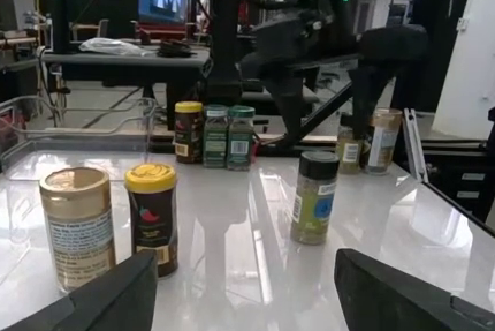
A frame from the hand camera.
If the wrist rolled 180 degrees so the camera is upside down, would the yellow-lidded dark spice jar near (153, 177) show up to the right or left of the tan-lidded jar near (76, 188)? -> Left
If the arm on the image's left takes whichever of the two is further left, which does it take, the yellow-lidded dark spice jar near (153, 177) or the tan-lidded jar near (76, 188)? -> The tan-lidded jar
